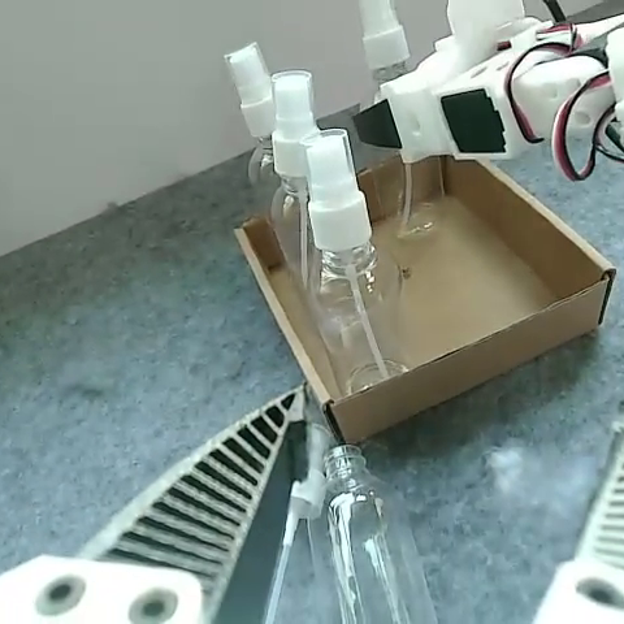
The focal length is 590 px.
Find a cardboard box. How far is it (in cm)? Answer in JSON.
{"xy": [505, 285], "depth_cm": 33.3}
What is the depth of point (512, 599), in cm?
23.1
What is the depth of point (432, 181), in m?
0.391
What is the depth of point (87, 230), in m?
0.469
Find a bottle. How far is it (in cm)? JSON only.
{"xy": [367, 559], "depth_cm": 25.3}
